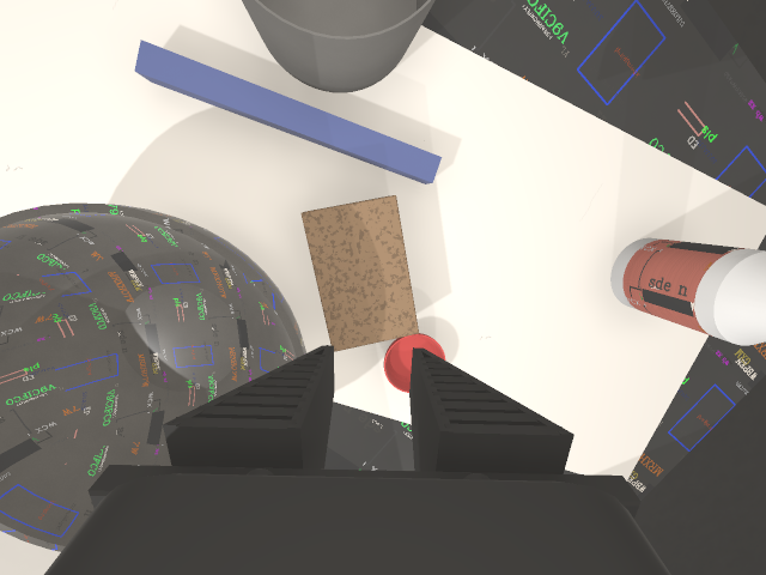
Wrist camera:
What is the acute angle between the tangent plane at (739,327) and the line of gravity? roughly 35 deg
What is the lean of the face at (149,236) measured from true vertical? roughly 35 deg
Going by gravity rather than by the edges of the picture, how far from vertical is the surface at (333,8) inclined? roughly 90 deg
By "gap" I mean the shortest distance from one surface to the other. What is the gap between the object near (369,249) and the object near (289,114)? roughly 1.8 centimetres
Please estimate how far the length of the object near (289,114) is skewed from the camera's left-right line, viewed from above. roughly 19 deg
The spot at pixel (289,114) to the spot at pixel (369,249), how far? roughly 10.6 centimetres
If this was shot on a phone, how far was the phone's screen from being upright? roughly 75 deg
